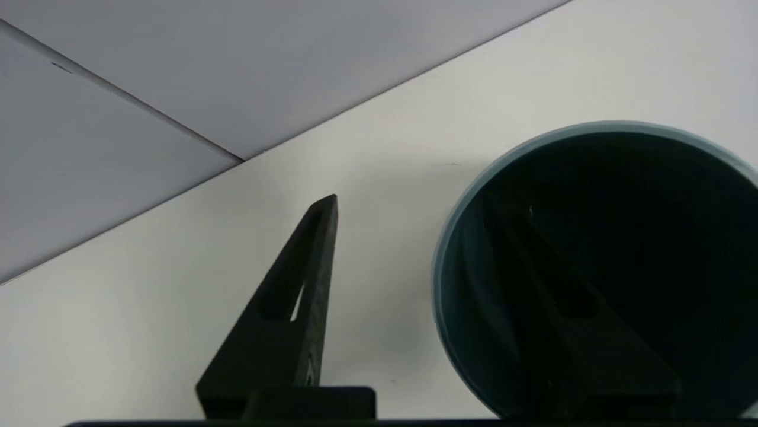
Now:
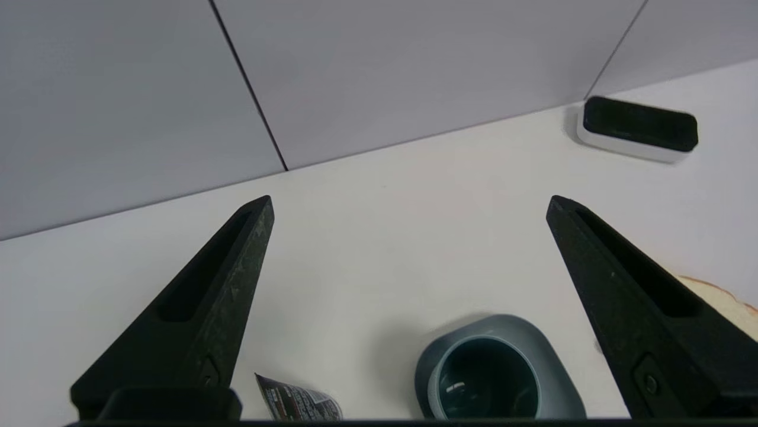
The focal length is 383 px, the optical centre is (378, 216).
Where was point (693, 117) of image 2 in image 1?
out of view
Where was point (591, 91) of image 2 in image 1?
out of view
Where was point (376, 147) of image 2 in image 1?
[415, 68]
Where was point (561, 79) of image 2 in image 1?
out of view
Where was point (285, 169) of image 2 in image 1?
[240, 161]
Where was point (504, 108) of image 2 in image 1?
out of view
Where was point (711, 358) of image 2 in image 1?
on the gripper
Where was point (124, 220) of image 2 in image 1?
out of view
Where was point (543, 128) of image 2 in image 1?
out of view
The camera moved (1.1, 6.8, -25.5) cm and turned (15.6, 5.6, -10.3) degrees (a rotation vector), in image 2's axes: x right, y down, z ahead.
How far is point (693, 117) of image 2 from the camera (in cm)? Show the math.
In image 1: out of view, so can't triangulate
Depth by eye ≈ 45.6 cm
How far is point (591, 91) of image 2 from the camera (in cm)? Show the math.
In image 1: out of view, so can't triangulate
Depth by eye ≈ 50.2 cm
